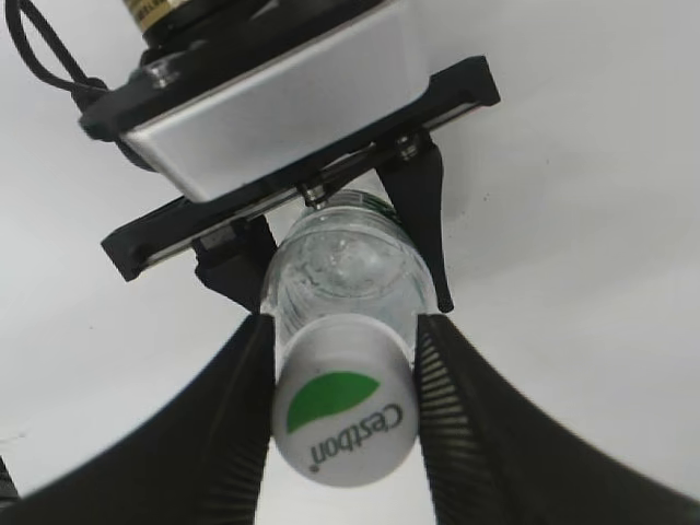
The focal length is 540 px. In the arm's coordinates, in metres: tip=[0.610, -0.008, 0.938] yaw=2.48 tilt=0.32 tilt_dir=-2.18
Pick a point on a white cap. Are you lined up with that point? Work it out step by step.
White cap: pixel (341, 420)
Spot straight below the gripper: (347, 356)
Gap right in the image ≈ -0.001 m
Gap up in the image ≈ -0.005 m
Image right, in the arm's axes = (cos(yaw), sin(yaw)) = (cos(2.48), sin(2.48)) = (-0.789, 0.614)
Image up, in the arm's axes = (-sin(yaw), cos(yaw)) = (-0.614, -0.789)
Move = gap right · image right + gap up · image up = -0.001 · (-0.789, 0.614) + (-0.005) · (-0.614, -0.789) = (0.004, 0.003) m
New position = tip + move = (0.610, -0.008) + (0.004, 0.003) = (0.614, -0.005) m
Distance to move = √(0.004² + 0.003²) = 0.005 m
Lined up (within 0.02 m)? 0.005 < 0.02, so yes
